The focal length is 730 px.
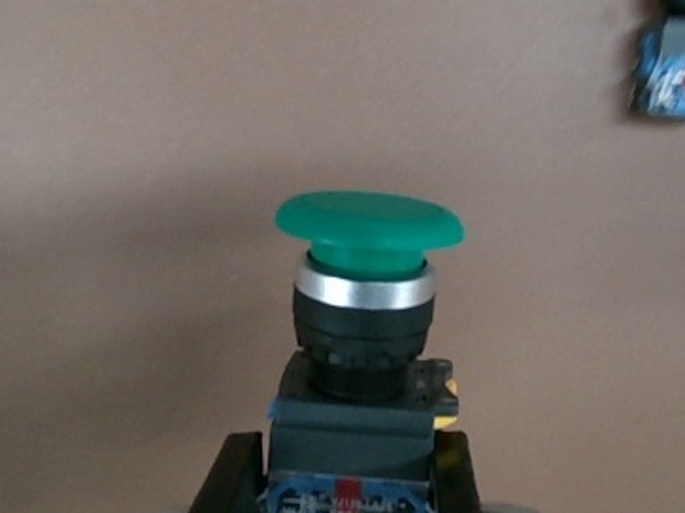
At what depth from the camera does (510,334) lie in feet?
1.137

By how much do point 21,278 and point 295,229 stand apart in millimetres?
258

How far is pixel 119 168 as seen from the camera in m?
0.348

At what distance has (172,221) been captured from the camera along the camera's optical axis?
1.150 feet

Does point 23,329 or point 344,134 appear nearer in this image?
point 344,134

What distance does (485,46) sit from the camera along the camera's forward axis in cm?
31.9

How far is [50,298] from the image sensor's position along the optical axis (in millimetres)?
364

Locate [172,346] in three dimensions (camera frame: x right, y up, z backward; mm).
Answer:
(-81, -43, -362)

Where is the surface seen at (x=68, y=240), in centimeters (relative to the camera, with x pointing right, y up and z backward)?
(-13.0, 0.8, -35.7)

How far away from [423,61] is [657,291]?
0.504 feet

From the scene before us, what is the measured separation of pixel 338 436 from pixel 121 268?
236 millimetres

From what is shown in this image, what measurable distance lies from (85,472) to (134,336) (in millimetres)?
76

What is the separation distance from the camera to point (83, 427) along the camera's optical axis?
376mm

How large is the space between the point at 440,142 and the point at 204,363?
155mm

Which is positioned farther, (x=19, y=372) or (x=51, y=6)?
(x=19, y=372)

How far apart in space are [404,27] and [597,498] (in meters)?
0.246

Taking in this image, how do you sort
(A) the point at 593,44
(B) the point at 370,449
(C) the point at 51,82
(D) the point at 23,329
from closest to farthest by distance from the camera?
(B) the point at 370,449, (A) the point at 593,44, (C) the point at 51,82, (D) the point at 23,329

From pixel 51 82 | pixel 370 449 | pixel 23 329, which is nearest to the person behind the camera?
pixel 370 449

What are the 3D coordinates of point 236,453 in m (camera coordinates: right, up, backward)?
(-0.021, -0.040, -0.154)

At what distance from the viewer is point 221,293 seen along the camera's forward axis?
0.355 m

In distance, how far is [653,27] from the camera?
0.294 meters

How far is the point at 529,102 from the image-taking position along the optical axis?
323 millimetres

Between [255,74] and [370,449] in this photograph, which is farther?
[255,74]
